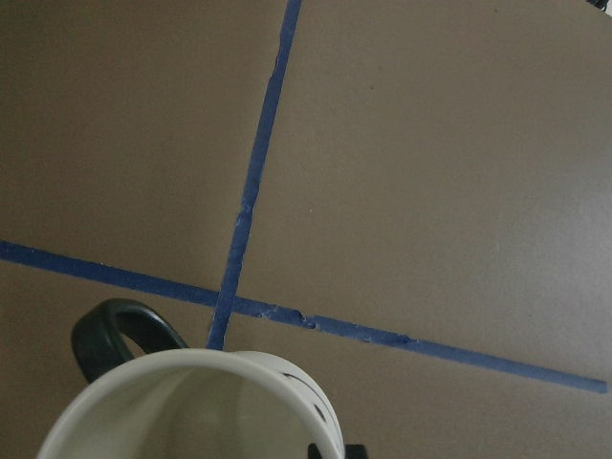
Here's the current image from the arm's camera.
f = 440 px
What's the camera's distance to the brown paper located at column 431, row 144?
roughly 13.8 inches
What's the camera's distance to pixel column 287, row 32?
roughly 12.7 inches
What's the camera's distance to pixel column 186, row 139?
roughly 11.0 inches
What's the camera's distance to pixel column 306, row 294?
roughly 11.3 inches
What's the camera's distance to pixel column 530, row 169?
roughly 15.1 inches
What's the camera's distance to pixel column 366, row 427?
roughly 11.2 inches
